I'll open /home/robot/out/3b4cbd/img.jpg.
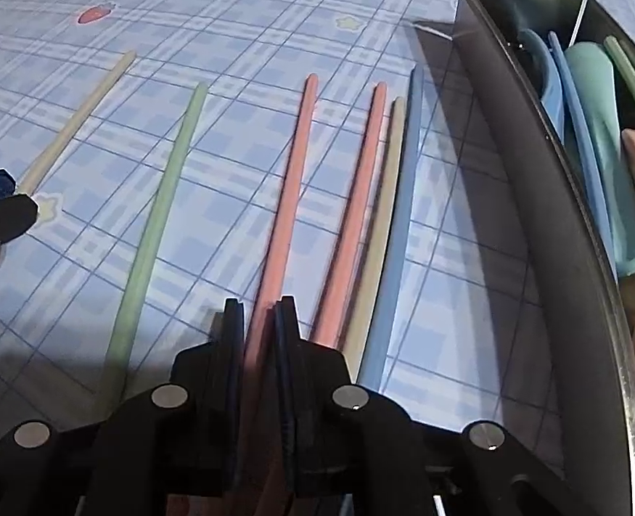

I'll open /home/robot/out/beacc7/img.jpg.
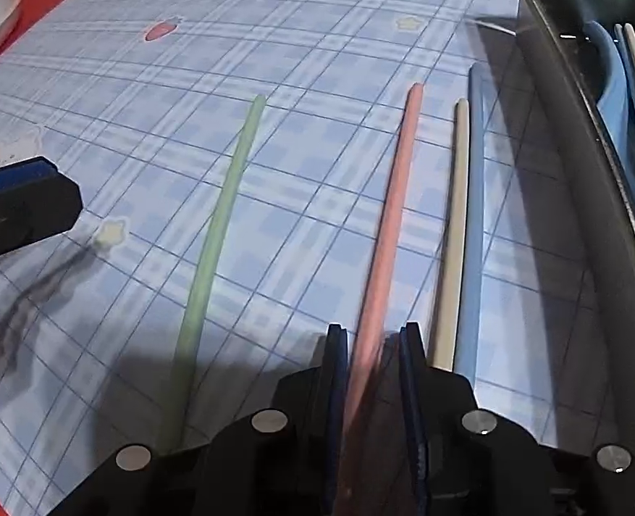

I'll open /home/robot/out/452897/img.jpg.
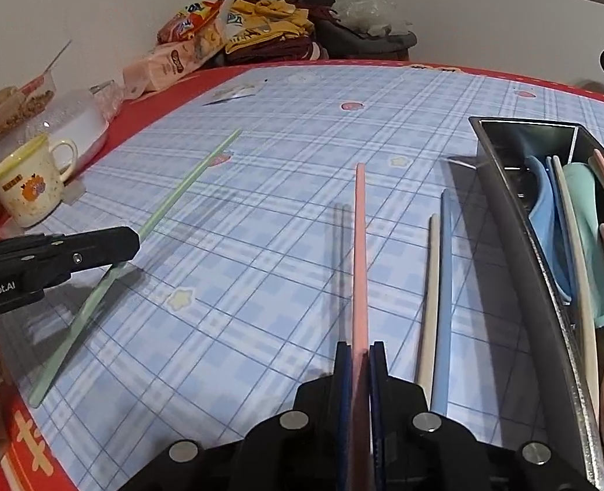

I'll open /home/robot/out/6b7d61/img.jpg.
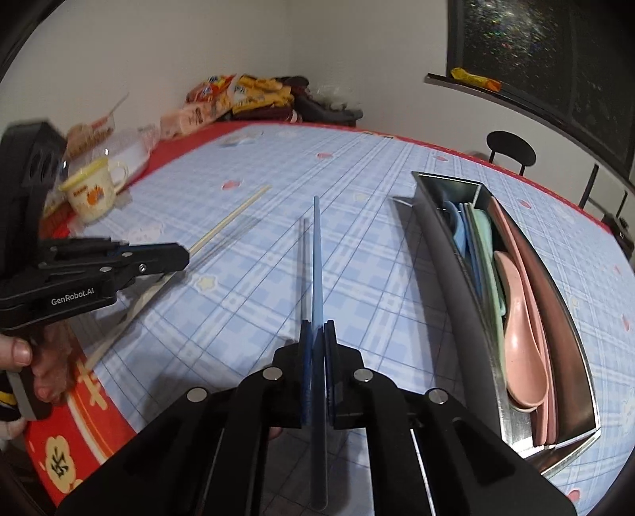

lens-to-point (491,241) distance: 7.4 inches
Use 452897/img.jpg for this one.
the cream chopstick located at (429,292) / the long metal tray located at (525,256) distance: 2.1 inches
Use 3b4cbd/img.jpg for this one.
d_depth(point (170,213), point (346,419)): 3.0 inches
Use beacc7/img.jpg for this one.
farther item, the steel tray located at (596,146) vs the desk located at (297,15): the desk
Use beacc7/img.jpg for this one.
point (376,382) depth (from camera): 5.1 inches
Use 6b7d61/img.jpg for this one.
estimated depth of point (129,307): 6.5 inches
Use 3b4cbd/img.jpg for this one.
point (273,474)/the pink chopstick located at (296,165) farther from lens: the pink chopstick located at (296,165)
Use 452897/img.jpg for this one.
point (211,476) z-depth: 2.6 inches
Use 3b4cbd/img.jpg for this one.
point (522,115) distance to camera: 5.6 inches
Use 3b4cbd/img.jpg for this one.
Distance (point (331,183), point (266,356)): 2.8 inches
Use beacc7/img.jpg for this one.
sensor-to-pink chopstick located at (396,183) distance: 6.4 inches
